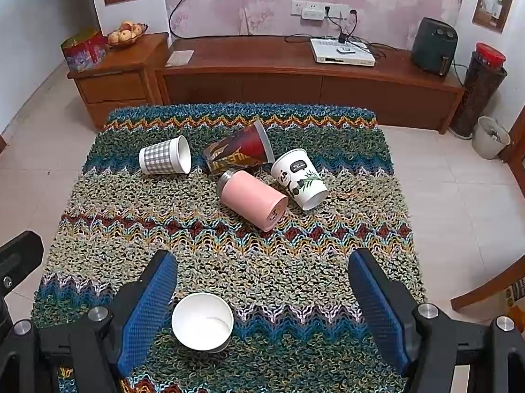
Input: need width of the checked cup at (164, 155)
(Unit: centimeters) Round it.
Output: 6 centimeters
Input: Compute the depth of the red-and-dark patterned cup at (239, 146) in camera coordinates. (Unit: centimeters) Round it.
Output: 49 centimeters
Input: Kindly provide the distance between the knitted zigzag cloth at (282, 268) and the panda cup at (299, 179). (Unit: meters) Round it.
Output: 0.14 meters
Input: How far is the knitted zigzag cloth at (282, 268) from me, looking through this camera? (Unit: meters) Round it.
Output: 0.42 meters
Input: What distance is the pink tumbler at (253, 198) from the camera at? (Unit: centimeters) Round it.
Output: 43 centimeters
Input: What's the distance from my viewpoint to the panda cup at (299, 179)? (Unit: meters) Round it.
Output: 0.46 meters
